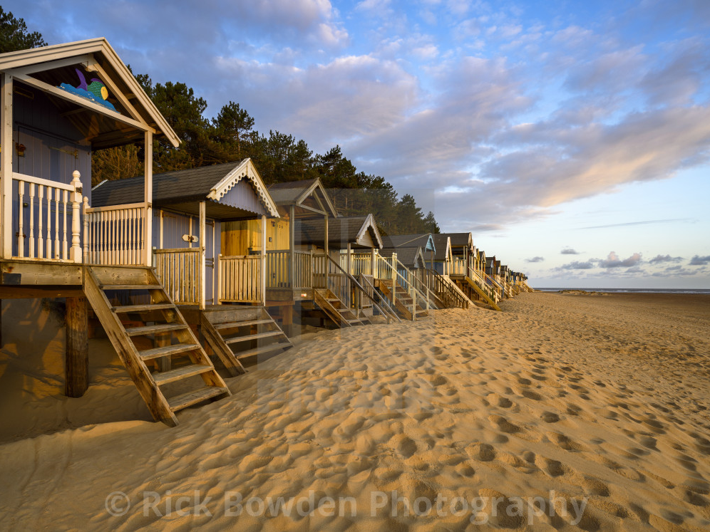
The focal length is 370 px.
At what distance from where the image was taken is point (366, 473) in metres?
3.26

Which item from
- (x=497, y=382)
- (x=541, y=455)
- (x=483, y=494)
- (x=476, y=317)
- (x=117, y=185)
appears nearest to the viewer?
(x=483, y=494)

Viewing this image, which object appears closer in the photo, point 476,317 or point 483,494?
point 483,494

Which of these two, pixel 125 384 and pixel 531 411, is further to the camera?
pixel 125 384

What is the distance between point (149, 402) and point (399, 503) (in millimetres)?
3644

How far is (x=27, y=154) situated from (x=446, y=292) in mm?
17677

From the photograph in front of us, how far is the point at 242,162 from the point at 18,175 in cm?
466

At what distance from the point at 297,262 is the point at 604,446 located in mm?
9170

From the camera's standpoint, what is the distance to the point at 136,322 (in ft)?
30.6

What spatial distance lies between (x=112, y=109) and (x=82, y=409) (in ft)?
17.6

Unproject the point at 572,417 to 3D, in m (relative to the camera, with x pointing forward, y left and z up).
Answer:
(4.43, -2.54, -1.78)

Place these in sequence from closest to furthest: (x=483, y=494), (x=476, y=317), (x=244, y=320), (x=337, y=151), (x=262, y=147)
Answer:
(x=483, y=494)
(x=244, y=320)
(x=476, y=317)
(x=262, y=147)
(x=337, y=151)

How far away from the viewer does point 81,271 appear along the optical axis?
5.46 meters

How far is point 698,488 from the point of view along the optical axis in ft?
10.2

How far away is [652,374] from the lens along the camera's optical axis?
25.7ft

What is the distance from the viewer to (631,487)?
118 inches

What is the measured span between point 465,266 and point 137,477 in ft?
80.2

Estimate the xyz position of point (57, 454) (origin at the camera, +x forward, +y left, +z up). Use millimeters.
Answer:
(4182, 3401, -2148)

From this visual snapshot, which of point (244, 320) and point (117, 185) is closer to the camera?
point (244, 320)

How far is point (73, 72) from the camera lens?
19.8 feet

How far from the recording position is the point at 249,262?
917cm

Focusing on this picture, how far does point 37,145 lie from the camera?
7.28 metres

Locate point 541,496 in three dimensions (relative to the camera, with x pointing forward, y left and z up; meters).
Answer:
(2.84, -1.40, -1.73)
